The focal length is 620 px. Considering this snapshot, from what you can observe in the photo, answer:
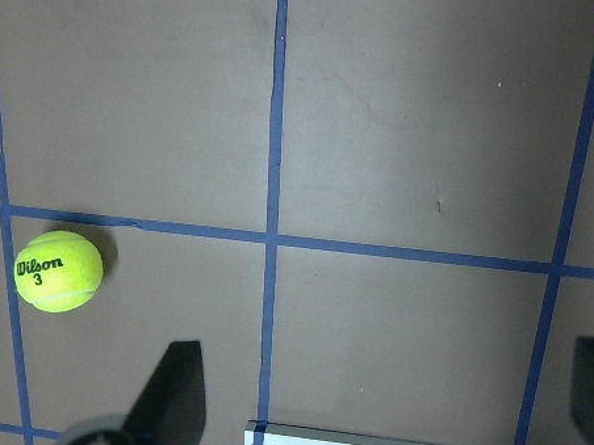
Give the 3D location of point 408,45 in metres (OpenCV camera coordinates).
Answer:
(0.083, -0.133, 0.453)

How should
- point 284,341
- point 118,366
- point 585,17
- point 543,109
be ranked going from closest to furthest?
1. point 585,17
2. point 543,109
3. point 284,341
4. point 118,366

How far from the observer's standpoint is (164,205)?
0.53 m

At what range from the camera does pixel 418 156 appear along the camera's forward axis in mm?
481

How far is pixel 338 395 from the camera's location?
0.57 meters

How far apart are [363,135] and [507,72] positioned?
4.70 inches

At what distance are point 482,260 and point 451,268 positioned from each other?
0.03 meters

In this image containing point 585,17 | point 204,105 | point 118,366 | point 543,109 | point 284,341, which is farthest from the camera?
point 118,366

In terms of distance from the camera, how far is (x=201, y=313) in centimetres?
56.4

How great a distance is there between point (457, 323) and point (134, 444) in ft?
1.48

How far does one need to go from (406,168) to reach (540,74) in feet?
0.41

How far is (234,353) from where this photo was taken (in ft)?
1.88

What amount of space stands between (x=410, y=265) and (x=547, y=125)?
0.16m

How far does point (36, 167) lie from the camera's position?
54.0 cm

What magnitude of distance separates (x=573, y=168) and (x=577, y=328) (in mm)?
142

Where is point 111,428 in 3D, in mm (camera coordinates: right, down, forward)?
(-32, 35, 109)

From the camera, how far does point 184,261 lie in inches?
21.59

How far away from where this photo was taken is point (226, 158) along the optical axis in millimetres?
508

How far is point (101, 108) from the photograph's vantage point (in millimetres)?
511

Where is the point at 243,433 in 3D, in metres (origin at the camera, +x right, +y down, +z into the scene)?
(-0.050, 0.203, 0.603)

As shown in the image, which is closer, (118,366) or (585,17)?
(585,17)

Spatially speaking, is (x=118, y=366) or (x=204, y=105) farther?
(x=118, y=366)

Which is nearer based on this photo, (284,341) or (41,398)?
(284,341)
